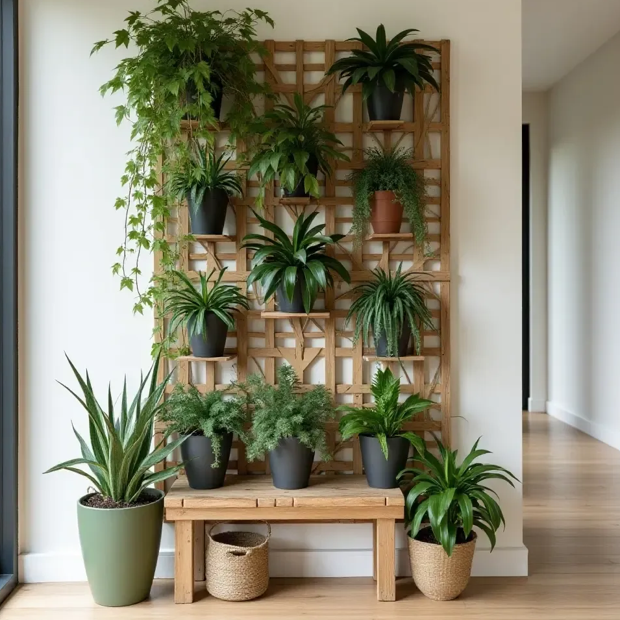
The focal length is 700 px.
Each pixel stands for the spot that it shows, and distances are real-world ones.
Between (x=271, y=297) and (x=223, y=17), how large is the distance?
123cm

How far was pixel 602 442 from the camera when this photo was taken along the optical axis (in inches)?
226

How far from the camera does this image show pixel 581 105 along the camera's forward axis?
615 cm

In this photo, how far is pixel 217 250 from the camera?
311cm

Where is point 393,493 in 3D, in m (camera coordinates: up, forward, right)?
(-0.72, 2.77, 0.33)

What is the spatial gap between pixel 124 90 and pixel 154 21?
33 cm

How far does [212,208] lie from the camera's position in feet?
9.55

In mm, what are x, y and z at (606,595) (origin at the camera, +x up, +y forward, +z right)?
(-1152, 2845, 1196)

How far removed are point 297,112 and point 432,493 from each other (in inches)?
66.1

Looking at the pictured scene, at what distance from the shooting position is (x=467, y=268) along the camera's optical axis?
3.09 m

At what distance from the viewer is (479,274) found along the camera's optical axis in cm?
309

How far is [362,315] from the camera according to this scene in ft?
9.73

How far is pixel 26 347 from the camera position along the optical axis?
3070mm

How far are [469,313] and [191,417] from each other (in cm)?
128

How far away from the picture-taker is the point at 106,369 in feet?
10.1

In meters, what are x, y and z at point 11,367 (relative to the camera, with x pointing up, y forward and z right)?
(-0.24, 2.99, -1.27)

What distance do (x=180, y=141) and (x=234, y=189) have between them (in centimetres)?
30

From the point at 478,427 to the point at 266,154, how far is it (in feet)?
4.91
